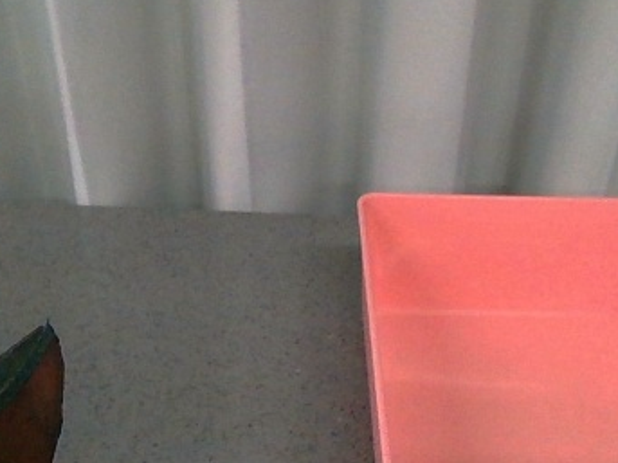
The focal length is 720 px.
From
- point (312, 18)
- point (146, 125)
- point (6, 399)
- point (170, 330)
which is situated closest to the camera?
point (6, 399)

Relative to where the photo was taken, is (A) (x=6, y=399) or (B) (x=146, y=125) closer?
(A) (x=6, y=399)

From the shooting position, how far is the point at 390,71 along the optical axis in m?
0.63

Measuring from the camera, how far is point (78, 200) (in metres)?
0.71

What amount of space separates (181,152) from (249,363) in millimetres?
275

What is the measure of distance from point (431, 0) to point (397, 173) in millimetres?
169

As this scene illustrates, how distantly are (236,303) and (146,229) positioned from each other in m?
0.15

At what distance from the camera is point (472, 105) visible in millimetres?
643

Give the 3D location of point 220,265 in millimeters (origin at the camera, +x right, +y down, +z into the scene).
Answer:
(-77, 29, 622)

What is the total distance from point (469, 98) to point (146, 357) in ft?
1.16

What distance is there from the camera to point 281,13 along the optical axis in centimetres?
60.3

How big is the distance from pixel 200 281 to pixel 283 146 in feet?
0.52

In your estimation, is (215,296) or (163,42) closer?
(215,296)

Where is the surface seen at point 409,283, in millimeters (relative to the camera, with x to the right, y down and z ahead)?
(77, 39, 556)

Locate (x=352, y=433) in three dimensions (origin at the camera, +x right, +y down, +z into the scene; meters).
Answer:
(0.027, 0.128, 0.465)

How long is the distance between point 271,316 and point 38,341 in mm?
472

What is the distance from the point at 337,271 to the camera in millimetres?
614

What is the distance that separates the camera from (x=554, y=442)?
45.8cm

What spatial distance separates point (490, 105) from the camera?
2.181 ft

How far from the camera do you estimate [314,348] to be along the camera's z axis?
1.746 ft

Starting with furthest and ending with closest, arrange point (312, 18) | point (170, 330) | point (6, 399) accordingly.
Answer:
point (312, 18)
point (170, 330)
point (6, 399)

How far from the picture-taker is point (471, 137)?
0.67 m

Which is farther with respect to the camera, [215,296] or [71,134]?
[71,134]
